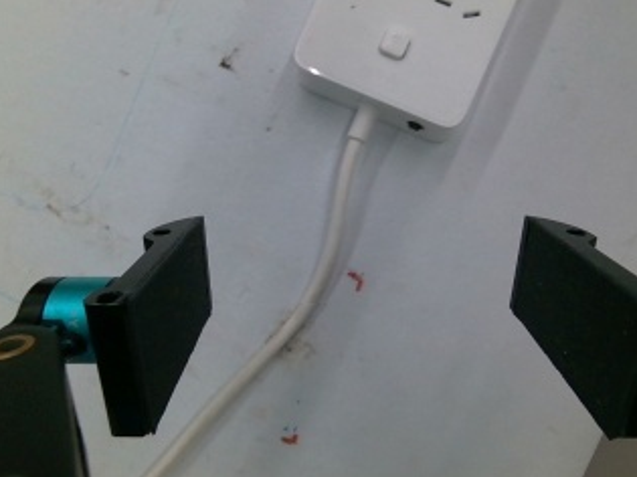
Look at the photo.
Determine whether pixel [227, 144] or the push button at [395, 43] is closer to the camera. the push button at [395, 43]
Is pixel [470, 33] nearer the camera than pixel [176, 55] is? Answer yes or no. yes
Please tell me the depth of pixel [100, 29] as seen from the camera. 244 millimetres
